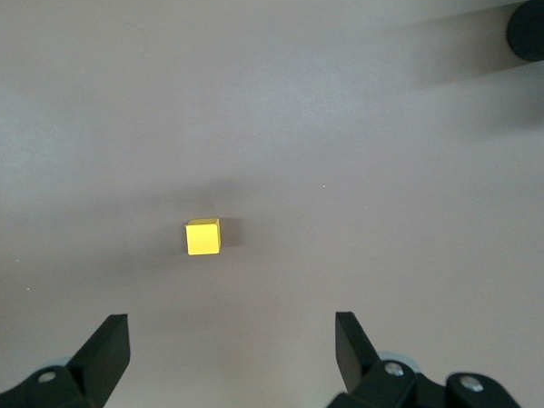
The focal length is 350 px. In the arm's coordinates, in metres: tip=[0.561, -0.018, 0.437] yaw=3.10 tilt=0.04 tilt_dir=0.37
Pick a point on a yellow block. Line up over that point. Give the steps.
Yellow block: at (203, 233)
Spot straight below the gripper: (257, 192)
Gap right in the image: about -0.086 m
Gap up in the image: about -0.060 m
Image right, in the arm's axes = (cos(yaw), sin(yaw)) = (cos(3.10), sin(3.10)) = (-0.999, 0.042)
Image up, in the arm's axes = (-sin(yaw), cos(yaw)) = (-0.042, -0.999)
Move = gap right * image right + gap up * image up = -0.086 * (-0.999, 0.042) + (-0.060) * (-0.042, -0.999) = (0.088, 0.056) m
Target = tip + move = (0.561, -0.018) + (0.088, 0.056) = (0.649, 0.038) m
Length of the move = sqrt(0.088^2 + 0.056^2) = 0.104 m
Lined up before the move (within 0.02 m)? 0.104 >= 0.02, so no
